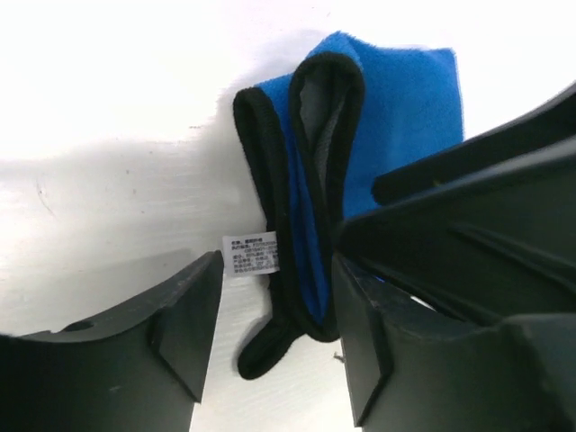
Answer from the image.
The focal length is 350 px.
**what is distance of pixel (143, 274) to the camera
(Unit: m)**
0.153 m.

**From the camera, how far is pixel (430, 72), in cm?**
19.1 cm.

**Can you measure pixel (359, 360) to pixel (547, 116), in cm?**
11.3 cm.

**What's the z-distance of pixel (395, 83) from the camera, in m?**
0.179 m.

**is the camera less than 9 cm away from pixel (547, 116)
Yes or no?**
No.

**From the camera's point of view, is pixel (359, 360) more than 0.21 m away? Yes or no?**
No.

